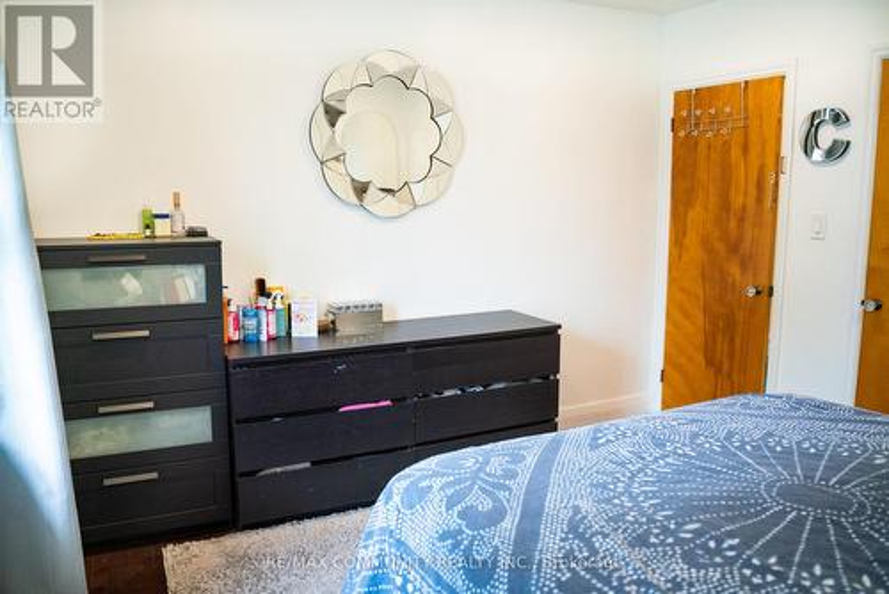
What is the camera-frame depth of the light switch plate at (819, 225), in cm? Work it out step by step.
Edge pixels: (818, 212), (817, 240)
Actual span across the view ≈ 13.2 cm
Apparent span = √((818 − 817)² + (240 − 212)²) = 28 px
Focal length ≈ 700 px
Distance from the camera = focal length × actual span / apparent span = 700 × 13.2 / 28 = 330.0 cm
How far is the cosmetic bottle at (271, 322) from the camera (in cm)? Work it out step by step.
Edge pixels: (270, 299), (272, 339)
Actual span across the view ≈ 17.9 cm
Apparent span = √((272 − 270)² + (339 − 299)²) = 40 px
Distance from the camera = focal length × actual span / apparent span = 700 × 17.9 / 40 = 313.2 cm
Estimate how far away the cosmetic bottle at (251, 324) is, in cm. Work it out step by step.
Edge pixels: (250, 305), (250, 342)
Actual span across the view ≈ 16.0 cm
Apparent span = 342 − 305 = 37 px
Distance from the camera = focal length × actual span / apparent span = 700 × 16.0 / 37 = 302.7 cm
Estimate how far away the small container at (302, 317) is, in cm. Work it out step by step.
Edge pixels: (304, 297), (304, 338)
Actual span across the view ≈ 18.3 cm
Apparent span = 338 − 297 = 41 px
Distance from the camera = focal length × actual span / apparent span = 700 × 18.3 / 41 = 312.4 cm
